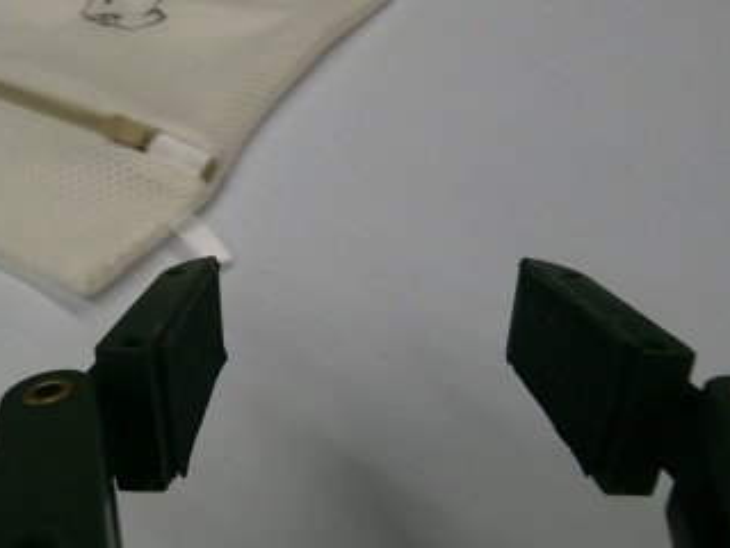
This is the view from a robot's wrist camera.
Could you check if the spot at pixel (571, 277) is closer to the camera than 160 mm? Yes.
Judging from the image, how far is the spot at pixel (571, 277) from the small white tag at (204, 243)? About 133 mm.
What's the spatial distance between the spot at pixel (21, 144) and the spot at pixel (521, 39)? About 269 mm.
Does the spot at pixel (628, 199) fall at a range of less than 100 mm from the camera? No.
